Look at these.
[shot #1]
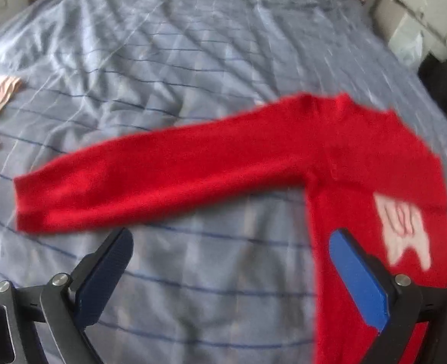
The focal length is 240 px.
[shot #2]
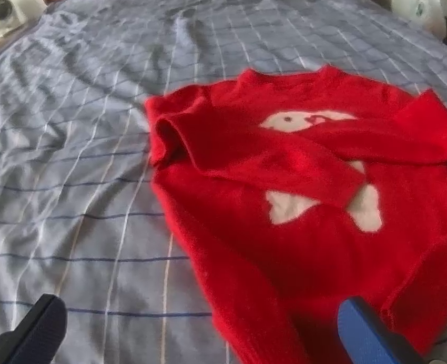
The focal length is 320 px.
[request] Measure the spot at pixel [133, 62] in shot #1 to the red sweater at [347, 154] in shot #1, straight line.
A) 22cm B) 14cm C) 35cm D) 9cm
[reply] C
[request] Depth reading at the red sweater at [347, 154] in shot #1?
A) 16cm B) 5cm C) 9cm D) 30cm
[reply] D
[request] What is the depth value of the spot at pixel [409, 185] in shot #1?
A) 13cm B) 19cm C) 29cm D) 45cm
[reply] C
